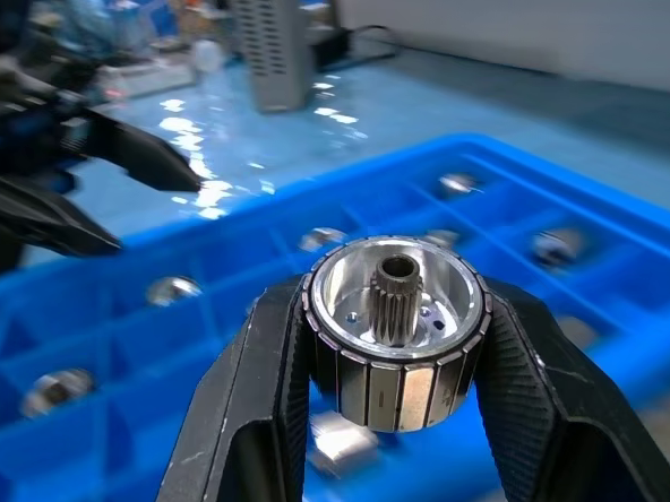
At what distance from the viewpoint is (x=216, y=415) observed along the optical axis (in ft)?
0.20

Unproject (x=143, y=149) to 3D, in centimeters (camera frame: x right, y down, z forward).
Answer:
(-9.4, -5.0, 21.8)

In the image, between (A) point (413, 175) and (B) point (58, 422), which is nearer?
(B) point (58, 422)

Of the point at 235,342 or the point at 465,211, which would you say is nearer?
the point at 235,342

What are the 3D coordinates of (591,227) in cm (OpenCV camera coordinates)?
(13.0, -1.2, 22.6)

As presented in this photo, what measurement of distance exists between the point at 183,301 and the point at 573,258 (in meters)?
0.20

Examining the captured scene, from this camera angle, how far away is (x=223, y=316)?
235 millimetres

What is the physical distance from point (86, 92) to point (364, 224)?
16.7cm

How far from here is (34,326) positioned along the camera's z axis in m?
0.24

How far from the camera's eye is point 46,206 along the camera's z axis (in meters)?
0.16

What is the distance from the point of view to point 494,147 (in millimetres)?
292

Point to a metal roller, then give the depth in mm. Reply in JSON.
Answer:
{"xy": [396, 330], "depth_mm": 83}

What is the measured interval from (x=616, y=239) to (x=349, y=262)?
0.18 metres

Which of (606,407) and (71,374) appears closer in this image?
(606,407)

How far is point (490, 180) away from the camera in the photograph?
291 mm

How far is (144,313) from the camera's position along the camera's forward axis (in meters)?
0.23

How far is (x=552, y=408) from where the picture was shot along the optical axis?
60 mm

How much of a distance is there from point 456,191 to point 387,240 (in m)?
0.22
